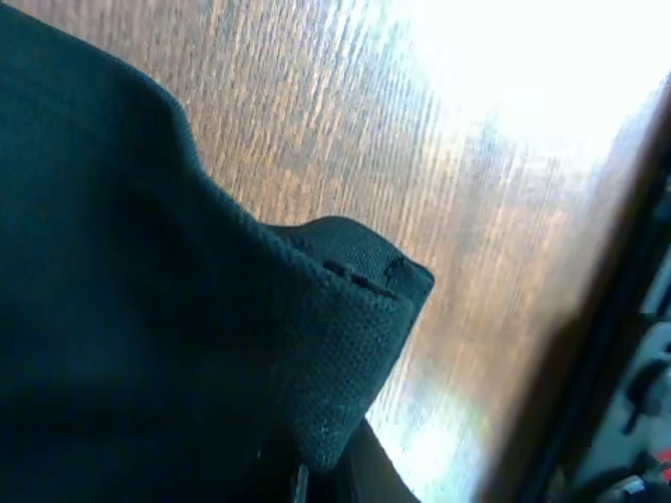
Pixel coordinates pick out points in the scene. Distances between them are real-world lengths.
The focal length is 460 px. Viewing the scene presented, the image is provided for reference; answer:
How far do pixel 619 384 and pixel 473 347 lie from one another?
0.057 m

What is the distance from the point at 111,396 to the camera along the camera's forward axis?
174 mm

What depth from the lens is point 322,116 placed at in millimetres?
148

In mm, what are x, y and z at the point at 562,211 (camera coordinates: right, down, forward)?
(90, -16, 183)

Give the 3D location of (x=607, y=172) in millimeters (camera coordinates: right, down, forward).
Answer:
(107, -31, 181)

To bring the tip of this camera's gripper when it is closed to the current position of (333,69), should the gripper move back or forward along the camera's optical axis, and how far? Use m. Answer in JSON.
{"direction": "forward", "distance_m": 0.049}

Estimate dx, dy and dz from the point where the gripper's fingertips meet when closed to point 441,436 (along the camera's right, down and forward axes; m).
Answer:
(0.053, 0.052, 0.118)

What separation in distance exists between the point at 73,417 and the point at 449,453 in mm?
167

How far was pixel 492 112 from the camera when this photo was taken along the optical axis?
0.528 feet

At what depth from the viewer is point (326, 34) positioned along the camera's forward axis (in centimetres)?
13.9

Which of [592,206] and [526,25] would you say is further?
[592,206]

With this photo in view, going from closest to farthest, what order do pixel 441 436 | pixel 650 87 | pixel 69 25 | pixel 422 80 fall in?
pixel 69 25, pixel 422 80, pixel 650 87, pixel 441 436

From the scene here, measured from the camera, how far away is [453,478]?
0.737 feet

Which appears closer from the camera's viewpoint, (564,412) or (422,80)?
(422,80)

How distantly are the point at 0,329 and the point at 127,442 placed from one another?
0.065 m

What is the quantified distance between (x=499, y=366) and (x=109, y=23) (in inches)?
7.74

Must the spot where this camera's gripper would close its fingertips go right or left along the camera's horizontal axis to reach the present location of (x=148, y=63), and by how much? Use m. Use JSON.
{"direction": "left", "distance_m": 0.051}

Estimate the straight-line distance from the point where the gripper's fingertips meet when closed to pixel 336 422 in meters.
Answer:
0.019

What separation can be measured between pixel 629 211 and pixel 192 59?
17.9 cm

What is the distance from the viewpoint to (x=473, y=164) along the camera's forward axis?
166mm

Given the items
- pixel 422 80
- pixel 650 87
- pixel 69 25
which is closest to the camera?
pixel 69 25

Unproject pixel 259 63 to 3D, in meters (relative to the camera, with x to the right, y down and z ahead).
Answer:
(-0.023, -0.058, 0.138)

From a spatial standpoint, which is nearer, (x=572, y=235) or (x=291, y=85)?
(x=291, y=85)

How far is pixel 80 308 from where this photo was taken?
0.166m

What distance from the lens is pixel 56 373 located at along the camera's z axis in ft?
0.562

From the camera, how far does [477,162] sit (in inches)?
6.56

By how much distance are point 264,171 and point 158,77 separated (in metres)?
0.042
